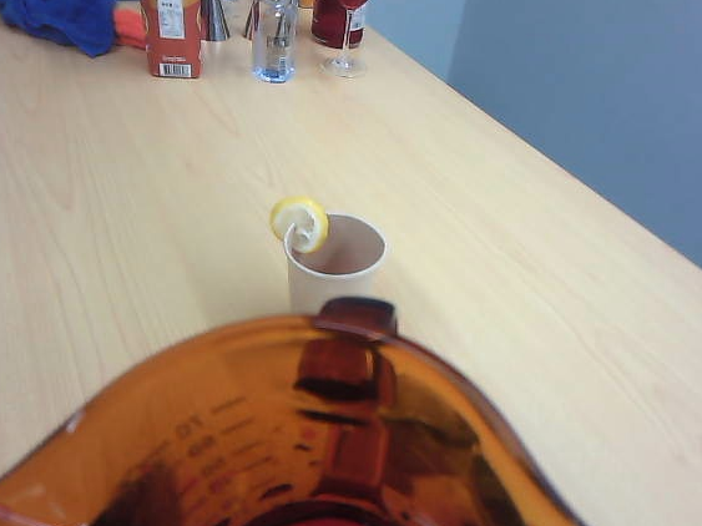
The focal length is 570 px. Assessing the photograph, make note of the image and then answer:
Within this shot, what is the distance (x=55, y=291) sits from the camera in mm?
467

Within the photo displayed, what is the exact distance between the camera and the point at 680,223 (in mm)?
1684

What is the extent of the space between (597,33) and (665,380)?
1.689 m

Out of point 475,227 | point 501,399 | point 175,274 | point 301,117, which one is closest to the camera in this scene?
point 501,399

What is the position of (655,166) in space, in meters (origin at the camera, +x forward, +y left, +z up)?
(1.722, -0.941, 0.299)

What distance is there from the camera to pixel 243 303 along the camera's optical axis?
0.481m

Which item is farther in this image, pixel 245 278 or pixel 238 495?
pixel 245 278

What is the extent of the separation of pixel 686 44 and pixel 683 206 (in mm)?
462

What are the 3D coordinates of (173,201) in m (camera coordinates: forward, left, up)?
(0.578, 0.178, 0.062)

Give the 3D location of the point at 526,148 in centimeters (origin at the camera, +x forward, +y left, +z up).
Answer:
(77.4, -24.3, 15.8)

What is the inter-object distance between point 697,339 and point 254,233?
0.430 metres

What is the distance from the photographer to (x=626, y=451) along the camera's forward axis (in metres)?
0.417

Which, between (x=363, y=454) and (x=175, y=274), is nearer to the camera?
(x=363, y=454)

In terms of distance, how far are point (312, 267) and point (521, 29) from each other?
203.5cm

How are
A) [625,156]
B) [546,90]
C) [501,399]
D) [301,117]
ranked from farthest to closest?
[546,90] > [625,156] > [301,117] > [501,399]

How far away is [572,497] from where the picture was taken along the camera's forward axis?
383 millimetres

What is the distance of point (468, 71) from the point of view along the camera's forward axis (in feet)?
8.142

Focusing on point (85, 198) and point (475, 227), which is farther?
point (475, 227)

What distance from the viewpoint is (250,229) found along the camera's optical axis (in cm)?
55.8

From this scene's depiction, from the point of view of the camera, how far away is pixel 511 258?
0.578 meters

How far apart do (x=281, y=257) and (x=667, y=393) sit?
354mm

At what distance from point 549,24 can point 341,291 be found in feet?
6.494

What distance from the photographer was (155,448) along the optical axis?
0.076m
